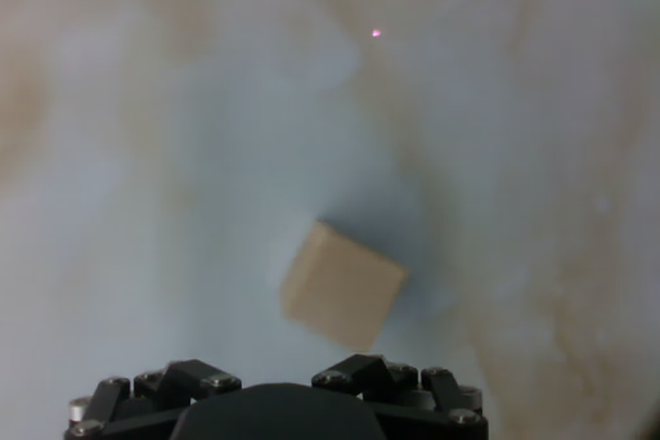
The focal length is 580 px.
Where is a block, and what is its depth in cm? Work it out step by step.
Position in the image: (344, 279)
Opposite edges: (317, 333), (361, 246)
Apparent size = sqrt((361 - 317)**2 + (333 - 246)**2) = 97 px
Actual size ~ 5.9 cm
Depth = focal length * actual size / apparent size = 580 * 5.9 / 97 = 35.3 cm
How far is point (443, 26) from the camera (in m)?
0.408
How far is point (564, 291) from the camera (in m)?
0.431
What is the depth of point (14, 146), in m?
0.384
